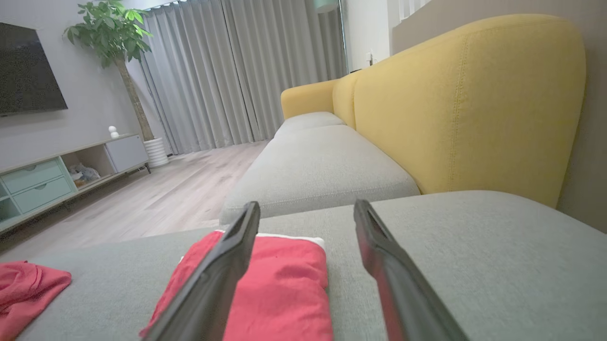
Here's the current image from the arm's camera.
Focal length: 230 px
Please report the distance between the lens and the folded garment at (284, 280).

Close to 8.5 in.

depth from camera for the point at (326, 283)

I'd say 9.6 in.

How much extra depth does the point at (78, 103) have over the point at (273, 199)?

Roughly 67.3 in farther from the camera.

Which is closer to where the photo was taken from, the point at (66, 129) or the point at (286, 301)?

The point at (286, 301) is closest.

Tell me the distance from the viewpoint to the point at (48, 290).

Looks like 12.7 in.

